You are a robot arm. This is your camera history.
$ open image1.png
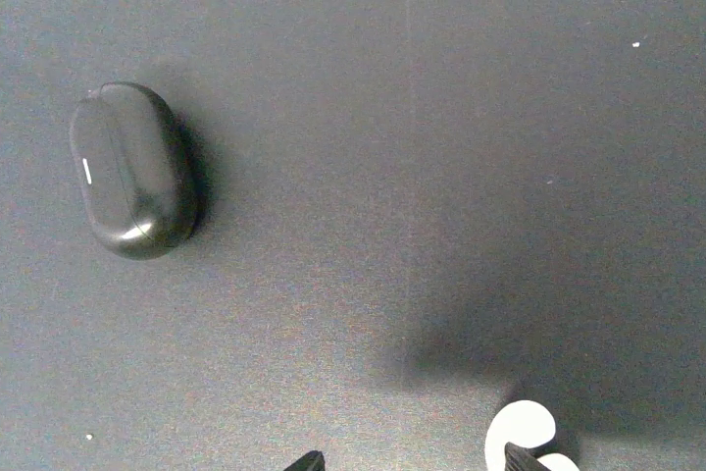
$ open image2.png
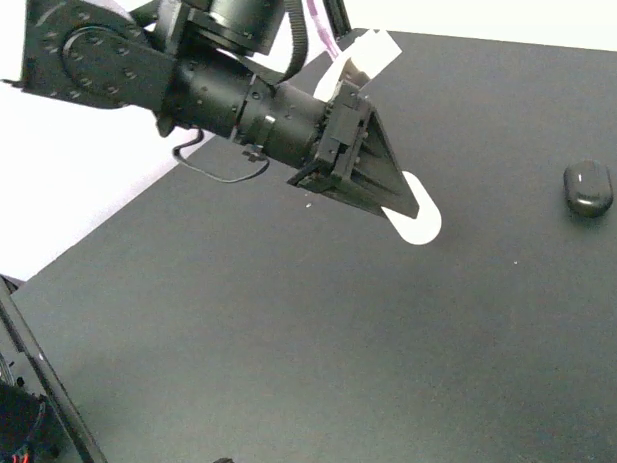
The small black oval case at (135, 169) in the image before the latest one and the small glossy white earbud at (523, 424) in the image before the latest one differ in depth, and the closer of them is the small glossy white earbud.
